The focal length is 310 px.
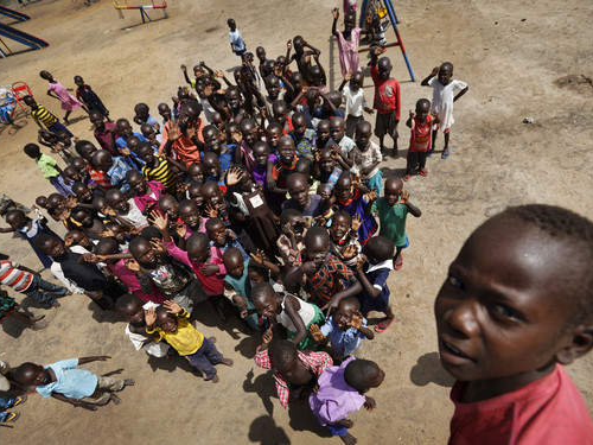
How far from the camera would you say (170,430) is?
369 cm

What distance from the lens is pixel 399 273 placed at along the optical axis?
14.5 ft

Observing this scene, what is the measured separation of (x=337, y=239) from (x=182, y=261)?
1935 millimetres

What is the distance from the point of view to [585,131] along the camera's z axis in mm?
5461

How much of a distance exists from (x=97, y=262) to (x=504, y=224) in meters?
4.44

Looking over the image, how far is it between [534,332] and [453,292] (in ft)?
0.76

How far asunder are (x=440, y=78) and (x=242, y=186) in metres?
3.79

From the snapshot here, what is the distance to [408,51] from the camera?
9117mm

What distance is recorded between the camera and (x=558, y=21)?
819 centimetres

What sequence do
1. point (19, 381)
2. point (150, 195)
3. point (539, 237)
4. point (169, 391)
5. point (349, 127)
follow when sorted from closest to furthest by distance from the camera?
point (539, 237) < point (19, 381) < point (169, 391) < point (150, 195) < point (349, 127)

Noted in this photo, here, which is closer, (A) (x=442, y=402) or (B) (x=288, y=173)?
(A) (x=442, y=402)

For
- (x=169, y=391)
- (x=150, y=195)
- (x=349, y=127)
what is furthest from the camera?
(x=349, y=127)

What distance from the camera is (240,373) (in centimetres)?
399

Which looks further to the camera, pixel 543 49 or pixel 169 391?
pixel 543 49

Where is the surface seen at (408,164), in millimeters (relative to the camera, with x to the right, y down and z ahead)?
(2065, -1067, 5660)

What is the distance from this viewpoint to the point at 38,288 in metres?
5.13

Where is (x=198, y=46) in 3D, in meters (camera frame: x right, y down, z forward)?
(-3.99, -7.19, 12.91)

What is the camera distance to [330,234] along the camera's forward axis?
11.9 ft

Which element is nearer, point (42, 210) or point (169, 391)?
point (169, 391)

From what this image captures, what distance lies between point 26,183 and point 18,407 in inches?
260

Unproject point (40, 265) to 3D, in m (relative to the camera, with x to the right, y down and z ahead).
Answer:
(-4.94, 0.83, 6.20)

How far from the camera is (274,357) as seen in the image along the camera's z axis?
2658mm

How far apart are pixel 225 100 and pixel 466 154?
4.93 m
